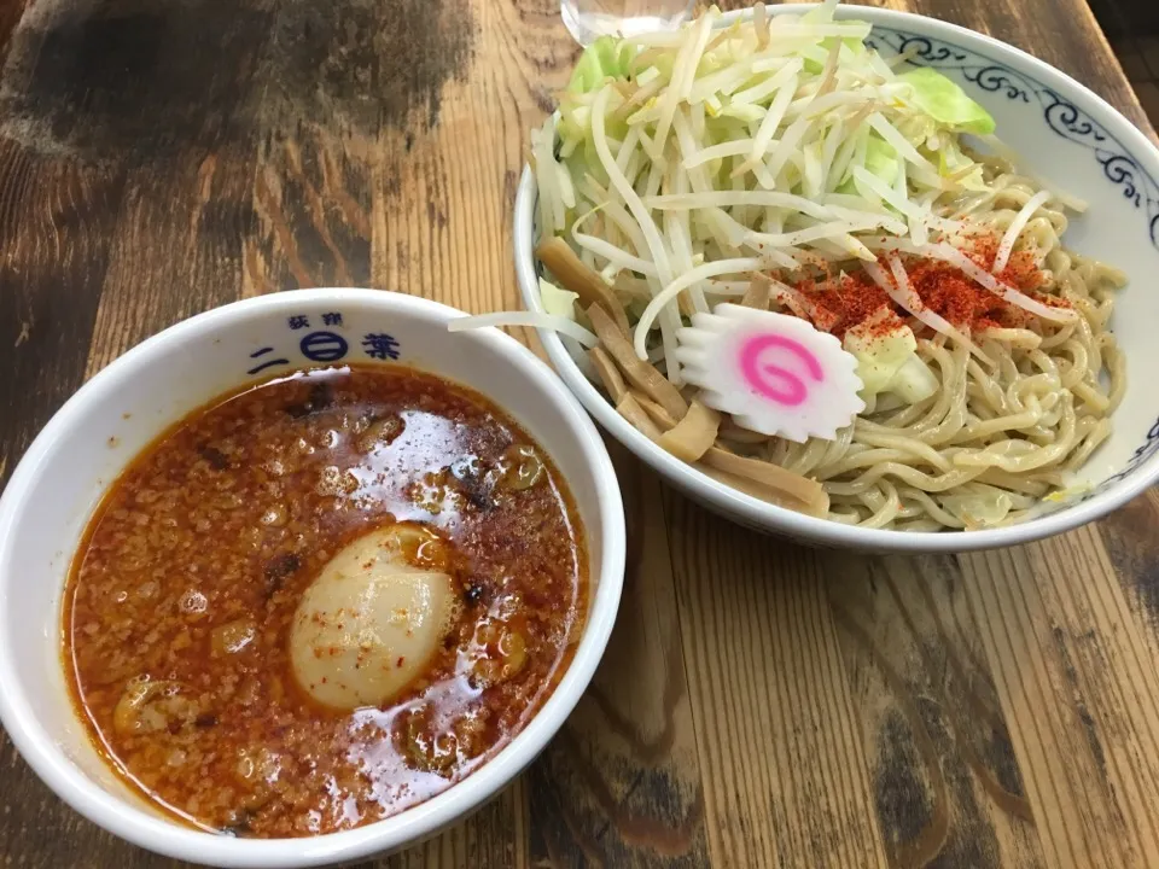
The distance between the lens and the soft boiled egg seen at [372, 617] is 28.9 centimeters.
